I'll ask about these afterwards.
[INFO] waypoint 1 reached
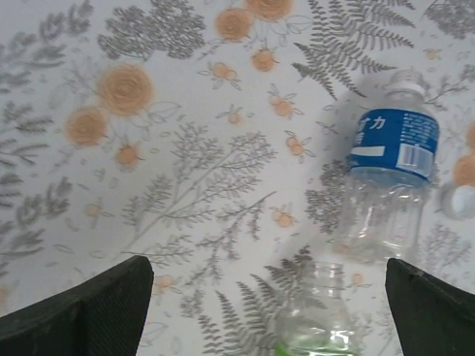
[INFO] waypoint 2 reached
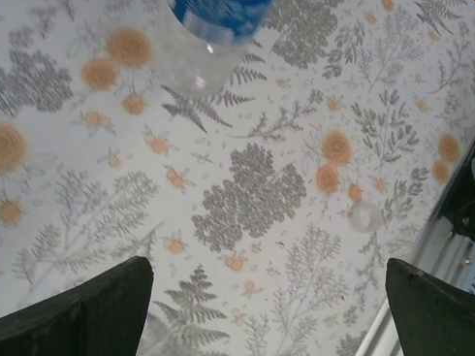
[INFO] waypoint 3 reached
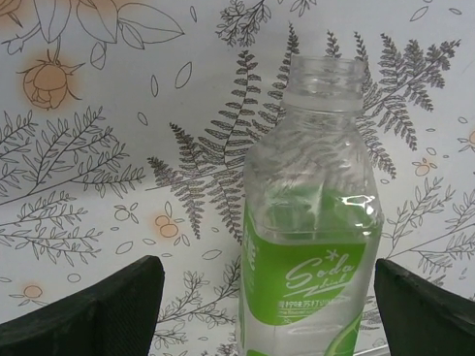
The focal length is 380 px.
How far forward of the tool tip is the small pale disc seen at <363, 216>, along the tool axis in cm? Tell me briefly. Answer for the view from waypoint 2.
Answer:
About 20.1 centimeters along the axis.
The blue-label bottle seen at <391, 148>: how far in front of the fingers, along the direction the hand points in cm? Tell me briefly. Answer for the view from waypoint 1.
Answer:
13.4 centimeters along the approach axis.
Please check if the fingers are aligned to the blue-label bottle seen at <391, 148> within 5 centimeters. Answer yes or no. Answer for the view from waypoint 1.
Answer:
No.
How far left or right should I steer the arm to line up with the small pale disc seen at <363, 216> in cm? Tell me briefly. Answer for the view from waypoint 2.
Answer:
Approximately 11.0 centimeters right.
